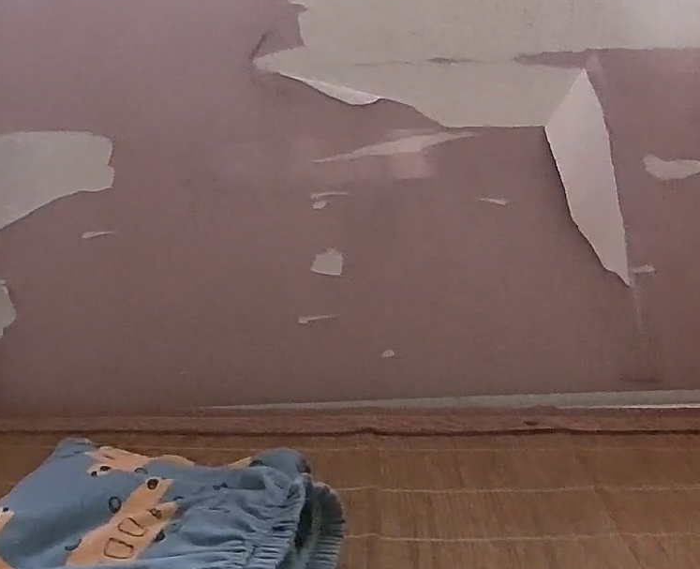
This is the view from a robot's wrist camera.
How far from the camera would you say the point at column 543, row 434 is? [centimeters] The point at column 543, row 434 sits about 54.2 centimetres away.
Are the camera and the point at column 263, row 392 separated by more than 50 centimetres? yes
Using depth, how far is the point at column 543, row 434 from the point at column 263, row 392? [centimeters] My estimate is 25.6 centimetres.
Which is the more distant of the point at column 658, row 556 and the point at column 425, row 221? The point at column 425, row 221 is deeper.
